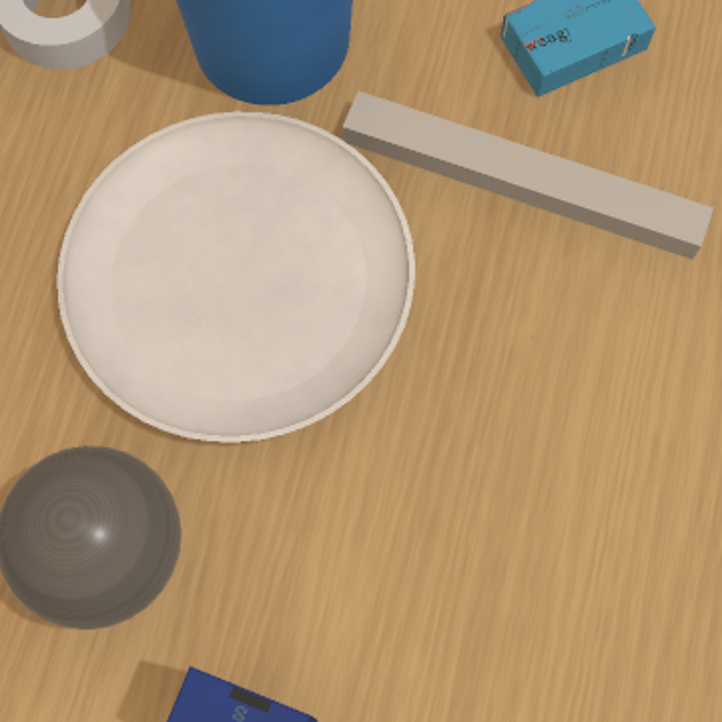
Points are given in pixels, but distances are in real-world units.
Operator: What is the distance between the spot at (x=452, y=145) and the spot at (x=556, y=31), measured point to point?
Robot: approx. 0.071 meters
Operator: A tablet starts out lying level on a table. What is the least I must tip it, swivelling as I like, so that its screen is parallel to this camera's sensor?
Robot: approx. 19 deg
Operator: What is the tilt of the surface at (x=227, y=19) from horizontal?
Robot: approx. 87 deg
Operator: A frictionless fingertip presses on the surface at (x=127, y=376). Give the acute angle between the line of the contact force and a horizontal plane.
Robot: approx. 68 deg
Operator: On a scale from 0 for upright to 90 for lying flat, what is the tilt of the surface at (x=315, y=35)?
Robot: approx. 3 deg
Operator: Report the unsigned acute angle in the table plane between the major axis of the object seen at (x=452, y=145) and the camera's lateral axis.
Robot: approx. 21 deg
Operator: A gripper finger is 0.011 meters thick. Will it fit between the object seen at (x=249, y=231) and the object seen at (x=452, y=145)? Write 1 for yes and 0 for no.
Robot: 0
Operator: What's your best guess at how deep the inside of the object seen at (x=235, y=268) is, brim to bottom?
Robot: approx. 0.010 meters
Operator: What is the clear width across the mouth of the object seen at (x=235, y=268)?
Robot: approx. 0.144 meters
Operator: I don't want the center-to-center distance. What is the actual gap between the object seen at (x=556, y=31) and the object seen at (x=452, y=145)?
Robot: approx. 0.032 meters
